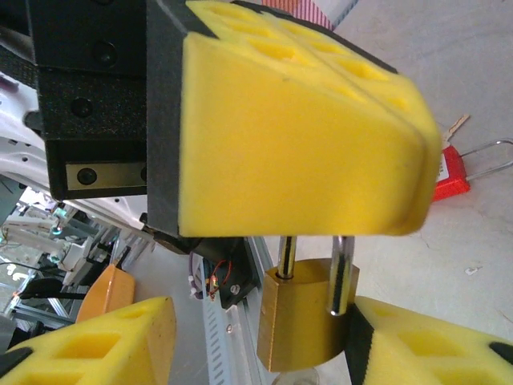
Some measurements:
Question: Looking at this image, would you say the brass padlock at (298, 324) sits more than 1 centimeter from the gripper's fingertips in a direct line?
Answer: yes

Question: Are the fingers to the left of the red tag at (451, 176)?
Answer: yes

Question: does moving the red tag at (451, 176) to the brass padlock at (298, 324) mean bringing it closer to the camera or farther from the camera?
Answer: closer

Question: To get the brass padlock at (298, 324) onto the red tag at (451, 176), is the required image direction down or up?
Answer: up

